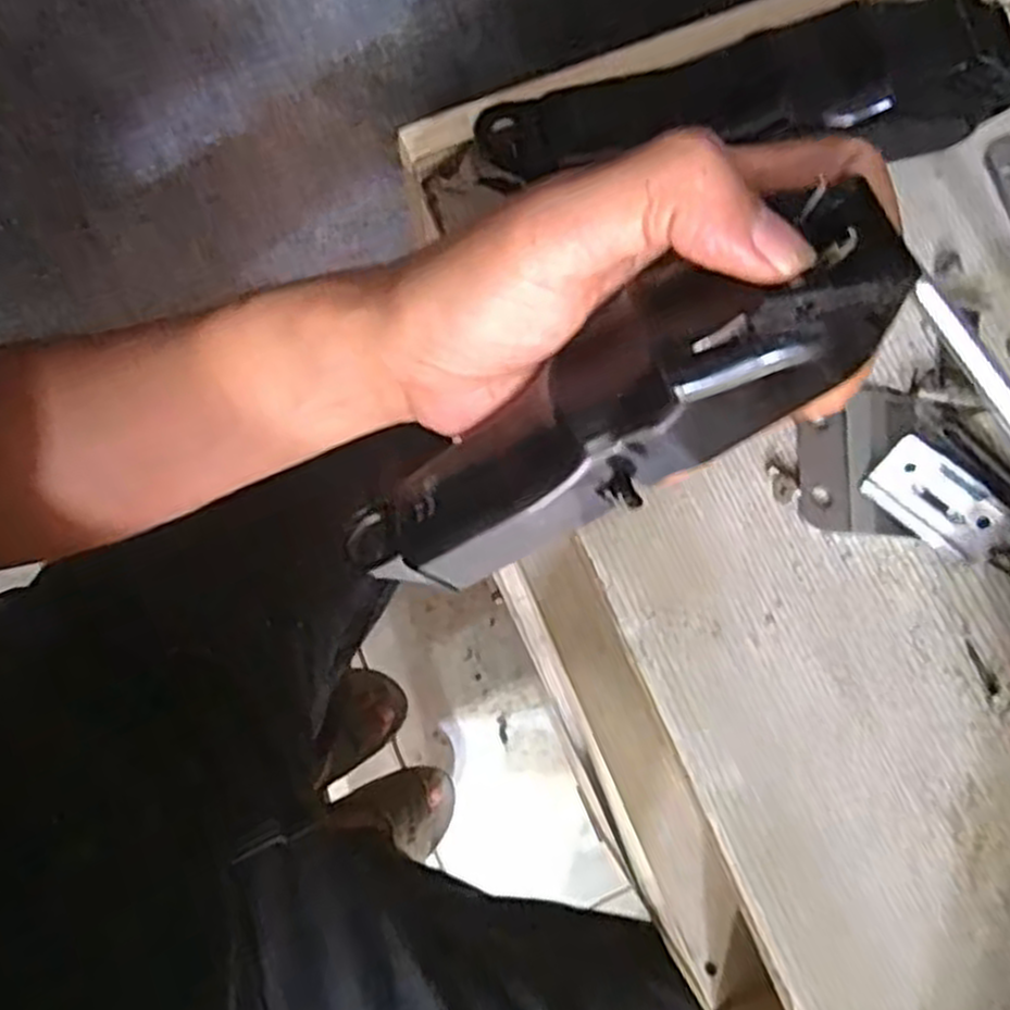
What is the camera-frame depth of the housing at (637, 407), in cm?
22.5
